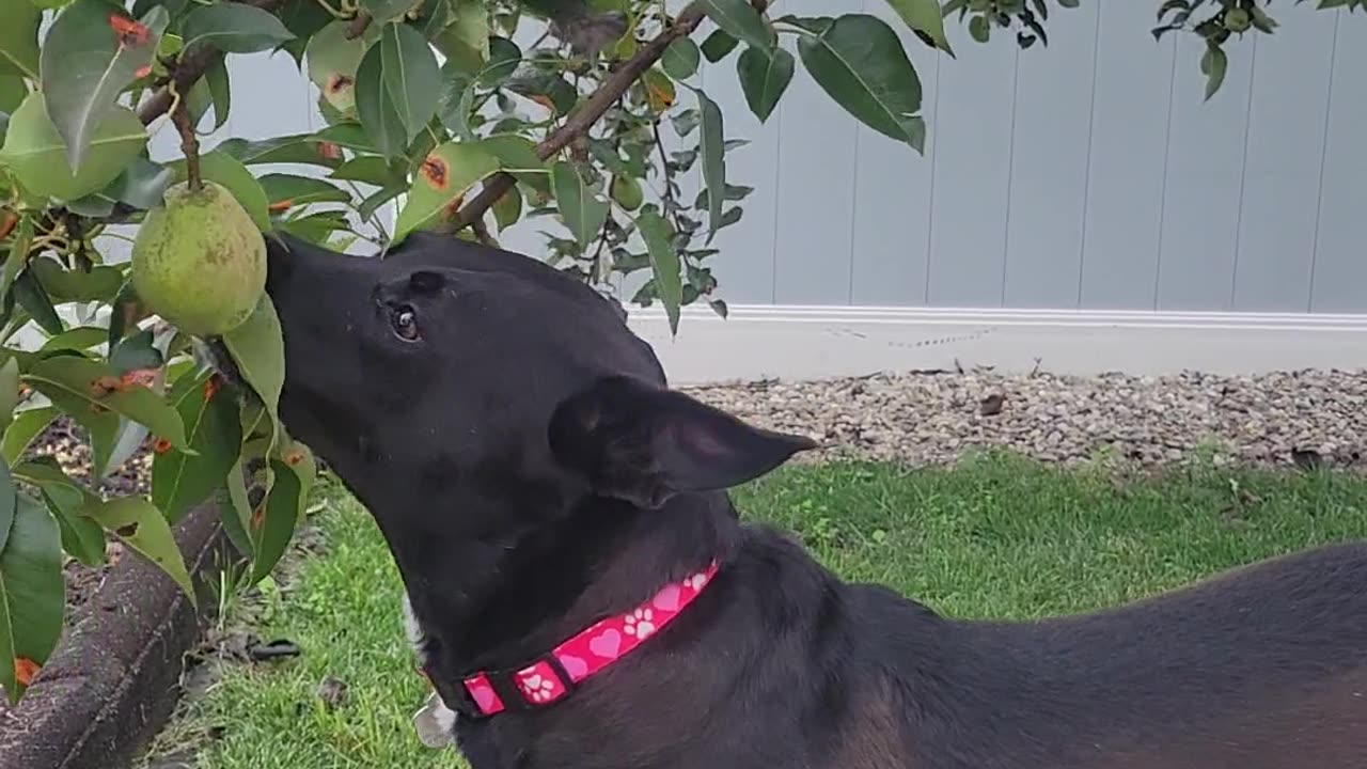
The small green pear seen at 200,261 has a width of 52 millimeters.
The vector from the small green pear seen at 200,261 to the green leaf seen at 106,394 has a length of 129 millimeters.
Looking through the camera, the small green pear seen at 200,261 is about 916 millimeters away.
